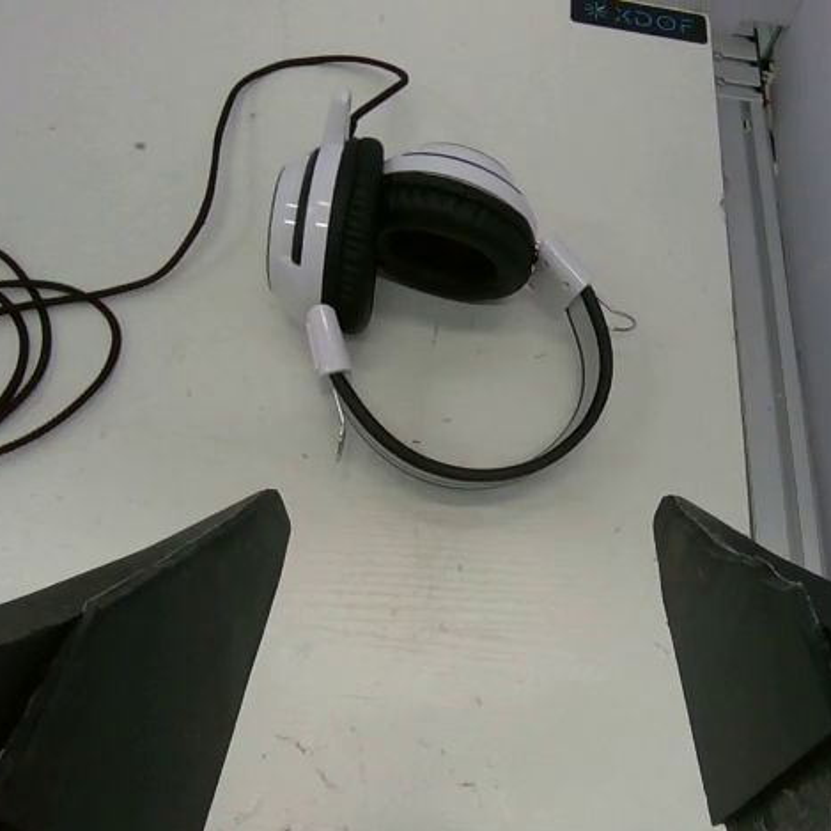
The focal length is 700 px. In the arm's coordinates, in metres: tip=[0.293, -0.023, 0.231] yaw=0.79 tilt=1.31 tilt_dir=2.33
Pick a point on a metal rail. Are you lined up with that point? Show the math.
Metal rail: at (764, 319)
Where the gripper would land if it went straight down: (436, 647)
Offset right in the picture ≈ 0.208 m
Offset up in the picture ≈ 0.216 m
Picture right, in the arm's axes = (cos(yaw), sin(yaw)) = (cos(0.79), sin(0.79)) = (0.704, 0.710)
Picture up, in the arm's axes = (-sin(yaw), cos(yaw)) = (-0.710, 0.704)
Move = offset right · picture right + offset up · picture up = 0.208 · (0.704, 0.710) + 0.216 · (-0.710, 0.704) = (-0.007, 0.300) m
Goal = tip + move = (0.293, -0.023) + (-0.007, 0.300) = (0.286, 0.277) m
Length of the move = √((-0.007)² + 0.300²) = 0.300 m
Lined up (within 0.02 m)? 0.300 ≥ 0.02, so no
